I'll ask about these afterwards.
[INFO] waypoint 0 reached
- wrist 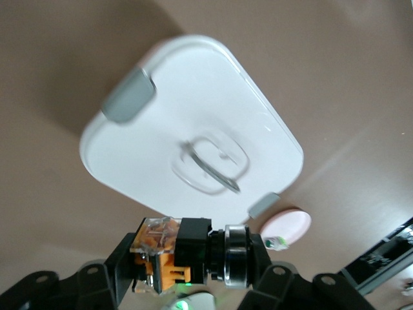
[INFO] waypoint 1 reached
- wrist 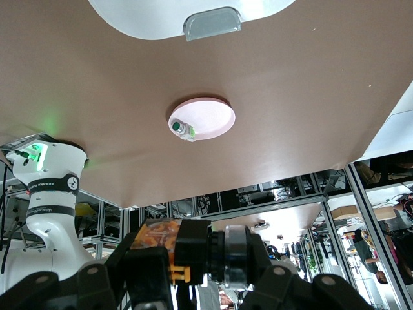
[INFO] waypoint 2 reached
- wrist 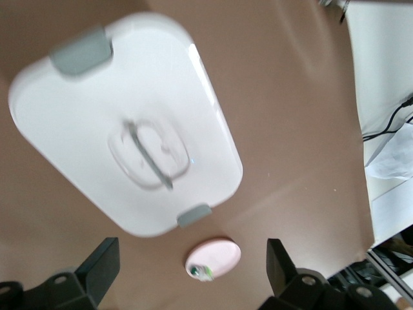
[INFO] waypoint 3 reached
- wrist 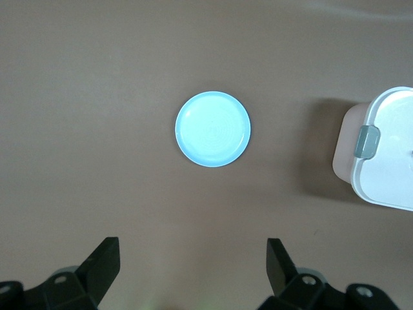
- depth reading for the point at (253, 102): 627 millimetres.
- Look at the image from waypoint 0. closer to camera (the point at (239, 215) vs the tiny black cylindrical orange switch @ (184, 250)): The tiny black cylindrical orange switch @ (184, 250).
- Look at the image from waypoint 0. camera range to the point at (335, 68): 529 millimetres.
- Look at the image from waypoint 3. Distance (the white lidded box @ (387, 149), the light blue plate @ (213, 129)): 373 millimetres.
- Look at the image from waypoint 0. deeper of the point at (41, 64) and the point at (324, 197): The point at (324, 197).
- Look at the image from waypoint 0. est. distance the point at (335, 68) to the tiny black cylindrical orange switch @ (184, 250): 546 millimetres.
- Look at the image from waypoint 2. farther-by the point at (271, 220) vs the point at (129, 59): 514 millimetres.
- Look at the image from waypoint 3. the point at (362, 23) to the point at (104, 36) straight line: 628 millimetres.
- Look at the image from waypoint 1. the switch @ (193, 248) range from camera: 131 millimetres.
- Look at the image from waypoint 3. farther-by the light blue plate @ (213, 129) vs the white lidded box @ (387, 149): 135 millimetres.
